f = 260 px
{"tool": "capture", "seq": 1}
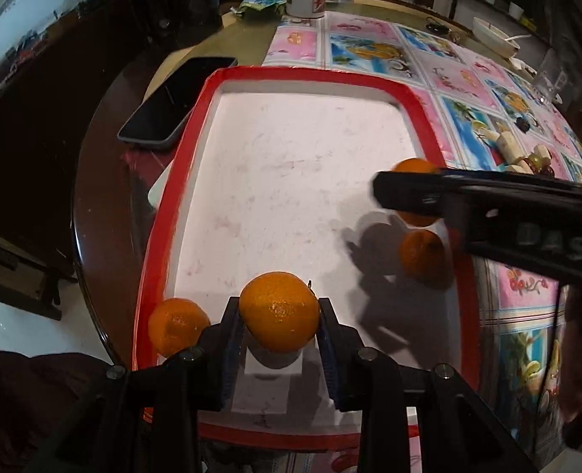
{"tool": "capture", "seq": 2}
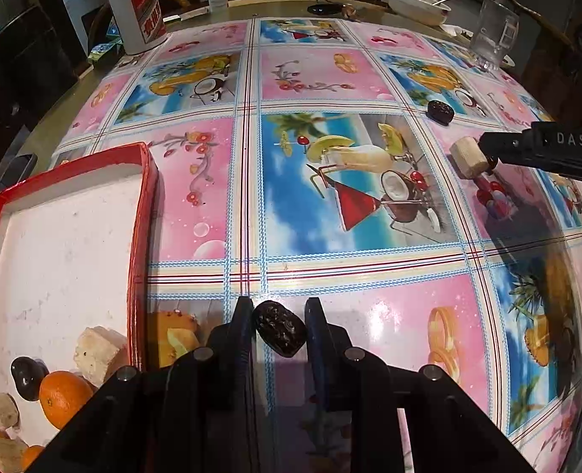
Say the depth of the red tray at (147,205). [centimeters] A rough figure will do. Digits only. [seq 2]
13

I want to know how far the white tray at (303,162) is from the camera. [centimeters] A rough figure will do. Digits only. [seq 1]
20

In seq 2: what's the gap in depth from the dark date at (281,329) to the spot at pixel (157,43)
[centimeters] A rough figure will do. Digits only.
18

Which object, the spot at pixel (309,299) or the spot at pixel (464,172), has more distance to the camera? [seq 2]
spot at pixel (464,172)

